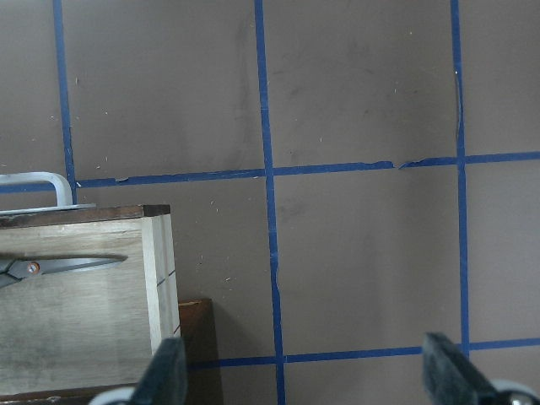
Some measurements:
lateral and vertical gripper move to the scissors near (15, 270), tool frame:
24.4 centimeters to the left, then 2.2 centimeters down
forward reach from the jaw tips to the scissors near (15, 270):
18.7 centimeters
